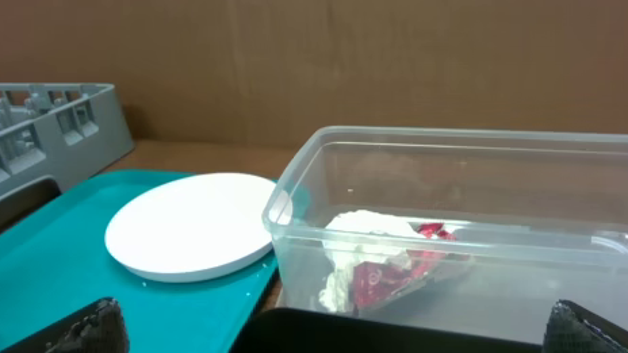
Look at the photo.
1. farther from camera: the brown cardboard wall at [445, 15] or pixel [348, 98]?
That's pixel [348, 98].
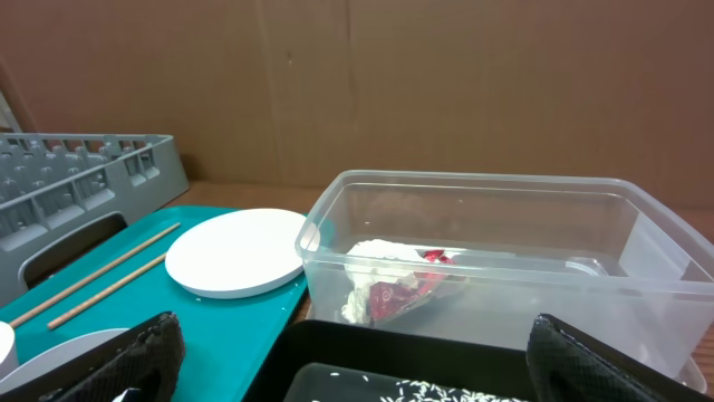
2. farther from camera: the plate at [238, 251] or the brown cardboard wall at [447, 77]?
That's the brown cardboard wall.
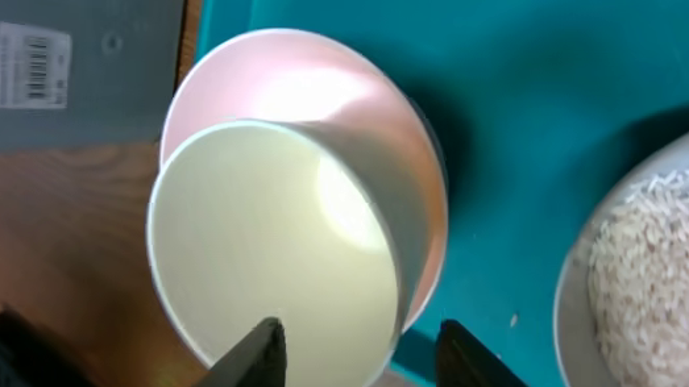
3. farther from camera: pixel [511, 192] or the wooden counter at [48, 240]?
That's the wooden counter at [48, 240].
